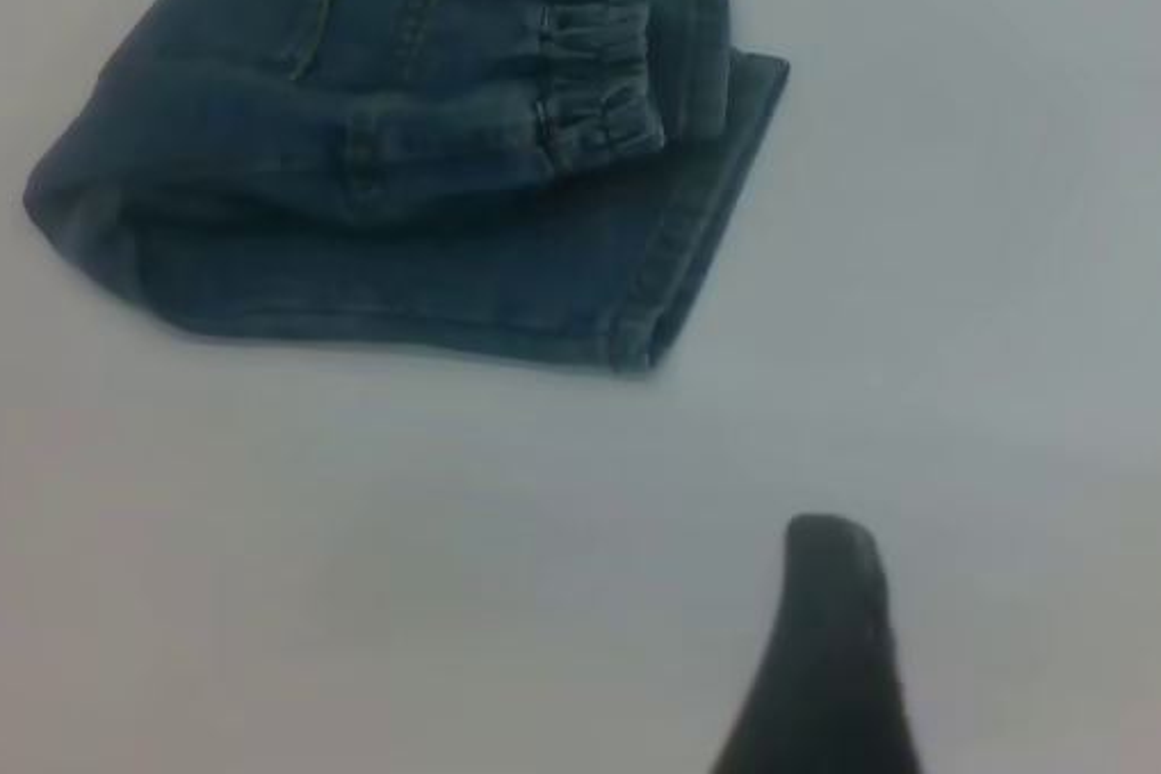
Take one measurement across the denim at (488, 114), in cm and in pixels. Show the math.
Physical size ≈ 27.2 cm
Edges: (109, 60), (753, 153)
Apparent size = √((753 - 109)² + (153 - 60)²) = 651 px
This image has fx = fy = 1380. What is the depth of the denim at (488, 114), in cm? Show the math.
Depth = focal length · physical size / apparent size = 1380 · 27.2 / 651 = 57.7 cm
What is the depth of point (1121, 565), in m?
0.47
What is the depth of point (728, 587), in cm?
46.3
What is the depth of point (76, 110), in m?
0.62
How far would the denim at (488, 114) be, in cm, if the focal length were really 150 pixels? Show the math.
Depth = focal length · physical size / apparent size = 150 · 27.2 / 651 = 6.3 cm
